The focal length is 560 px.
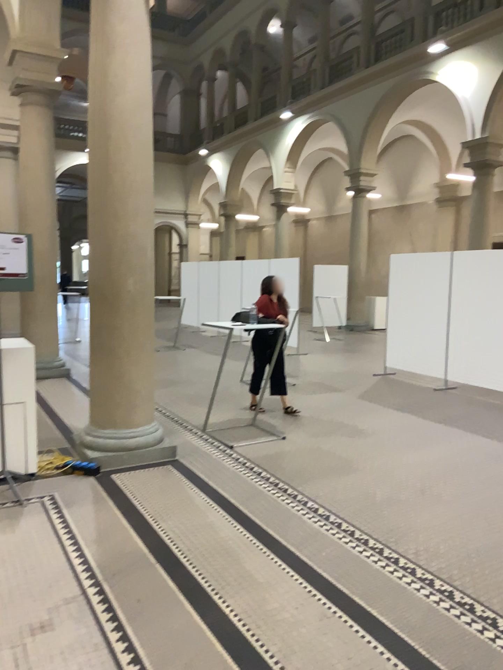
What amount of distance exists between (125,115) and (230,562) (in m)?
3.33

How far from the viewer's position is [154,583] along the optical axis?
9.18 feet

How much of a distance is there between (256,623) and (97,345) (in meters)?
2.70

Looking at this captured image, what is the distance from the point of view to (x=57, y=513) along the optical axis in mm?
3586

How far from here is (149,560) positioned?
3.02 metres

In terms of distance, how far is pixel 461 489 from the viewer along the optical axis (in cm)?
413

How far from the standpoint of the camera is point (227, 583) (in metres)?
2.81

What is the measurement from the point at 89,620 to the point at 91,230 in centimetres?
292

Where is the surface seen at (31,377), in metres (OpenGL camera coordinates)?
(-1.62, -0.37, -4.15)

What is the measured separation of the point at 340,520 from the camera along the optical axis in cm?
357

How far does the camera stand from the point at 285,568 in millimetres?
2975

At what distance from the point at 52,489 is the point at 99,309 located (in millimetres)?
1422

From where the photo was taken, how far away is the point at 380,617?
2539 mm

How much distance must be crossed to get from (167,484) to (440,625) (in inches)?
85.3

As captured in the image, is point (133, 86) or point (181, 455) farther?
point (181, 455)

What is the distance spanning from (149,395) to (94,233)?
1.40 meters

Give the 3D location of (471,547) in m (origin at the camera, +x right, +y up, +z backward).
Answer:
(1.27, -1.26, -3.22)

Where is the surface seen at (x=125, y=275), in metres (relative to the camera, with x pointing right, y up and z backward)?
(-1.00, 0.42, -4.48)

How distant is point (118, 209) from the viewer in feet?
14.5
